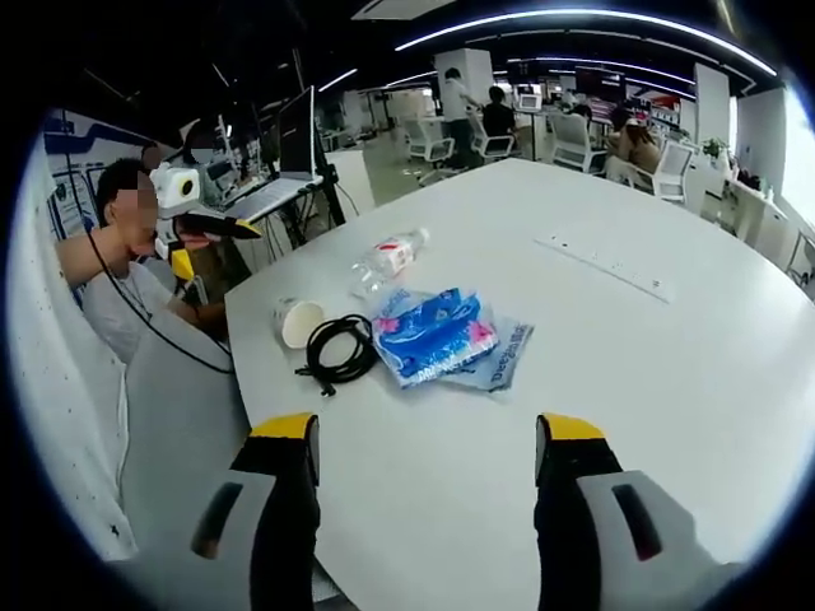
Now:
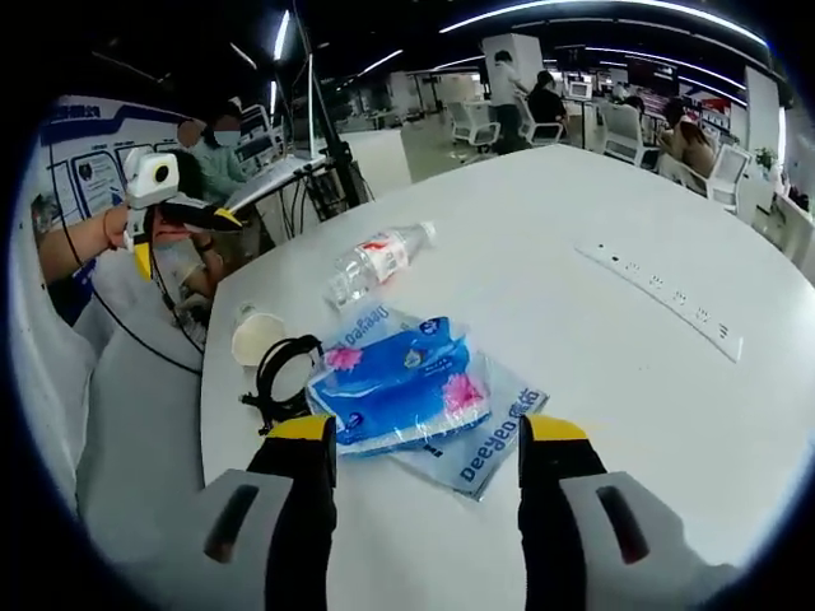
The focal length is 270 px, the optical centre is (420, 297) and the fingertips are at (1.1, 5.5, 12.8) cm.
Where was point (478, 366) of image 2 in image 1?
[486, 313]
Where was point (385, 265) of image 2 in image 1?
[397, 261]
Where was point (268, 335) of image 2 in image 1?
[312, 319]
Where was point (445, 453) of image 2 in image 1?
[476, 370]
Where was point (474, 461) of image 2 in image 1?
[499, 368]
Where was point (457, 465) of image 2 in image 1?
[486, 376]
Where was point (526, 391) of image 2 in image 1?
[518, 326]
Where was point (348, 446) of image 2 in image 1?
[407, 378]
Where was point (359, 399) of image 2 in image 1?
[413, 341]
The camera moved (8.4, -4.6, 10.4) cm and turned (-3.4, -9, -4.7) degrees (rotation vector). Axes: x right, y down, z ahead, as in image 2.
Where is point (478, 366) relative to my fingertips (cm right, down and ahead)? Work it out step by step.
Same point in image 1: (486, 313)
Lens distortion: small
Corrected for the turn = (486, 313) rotated by (3.4, 9, 4.7) degrees = (532, 305)
Shift in y = 305 - 366 = -61 px
Pixels from centre = 305 - 297 = 8 px
Depth = (focal length · move down - pixels from centre · move ahead) / shift = (270 · (-4.6) - 8 · 10.4) / (-61) = (-1242 - 83.2) / (-61) = -1325.2 / (-61) = 21.7 cm
Right of the camera ≈ 4.8 cm
Down from the camera ≈ 5.7 cm
From the fingertips = (right, down, depth) - fingertips = (4.8, 5.7, 21.7) - (1.1, 5.5, 12.8) = (3.7, 0.2, 8.9) cm
Between the fingers? no
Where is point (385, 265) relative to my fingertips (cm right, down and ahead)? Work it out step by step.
Same point in image 1: (397, 261)
Lens distortion: small
Corrected for the turn = (397, 261) rotated by (3.4, 9, 4.7) degrees = (443, 244)
Shift in x = 443 - 385 = 58 px
Pixels from centre = 443 - 420 = 23 px
Depth = (focal length · move right - pixels from centre · move ahead) / shift = (270 · 8.4 - 23 · 10.4) / 58 = (2268 - 239.2) / 58 = 2028.8 / 58 = 35.0 cm
Right of the camera = (x - centre x) · depth / focal length = (385 - 420) · 35.0 / 270 = -4.5 cm
Down from the camera = (y - centre y) · depth / focal length = (265 - 297) · 35.0 / 270 = -4.1 cm
From the fingertips = (right, down, depth) - fingertips = (-4.5, -4.1, 35.0) - (1.1, 5.5, 12.8) = (-5.6, -9.6, 22.2) cm
Between the fingers? no
